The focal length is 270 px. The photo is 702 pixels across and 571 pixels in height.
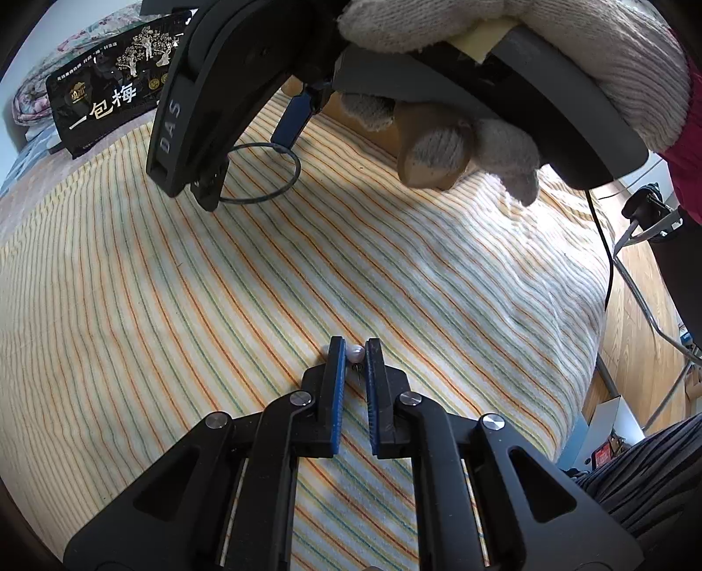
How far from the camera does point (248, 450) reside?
0.06 meters

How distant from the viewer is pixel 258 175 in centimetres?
18.3

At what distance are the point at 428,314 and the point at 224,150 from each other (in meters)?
0.13

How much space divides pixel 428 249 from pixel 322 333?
0.282ft

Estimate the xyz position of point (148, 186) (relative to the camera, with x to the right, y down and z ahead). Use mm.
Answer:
(-166, -74, 166)

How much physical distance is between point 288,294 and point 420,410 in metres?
0.09

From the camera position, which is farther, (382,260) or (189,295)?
(382,260)

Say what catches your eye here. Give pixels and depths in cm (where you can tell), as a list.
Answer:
- small pearl earring (355, 352): 11.8 cm
- thin blue bangle (298, 171)
- striped cloth (175, 307): 12.1 cm

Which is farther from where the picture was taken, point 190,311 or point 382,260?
point 382,260

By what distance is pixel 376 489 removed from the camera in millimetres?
91

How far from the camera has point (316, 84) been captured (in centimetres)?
8.6

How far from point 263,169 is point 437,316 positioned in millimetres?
160

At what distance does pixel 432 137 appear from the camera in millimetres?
76

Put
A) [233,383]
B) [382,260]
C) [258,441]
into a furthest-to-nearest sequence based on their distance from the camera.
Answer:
[382,260] > [233,383] > [258,441]

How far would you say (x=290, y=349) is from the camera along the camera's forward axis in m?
0.12

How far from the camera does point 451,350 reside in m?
0.13

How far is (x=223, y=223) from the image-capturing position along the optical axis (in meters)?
0.15

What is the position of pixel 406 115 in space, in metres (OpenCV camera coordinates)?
(0.019, -0.057, 0.082)
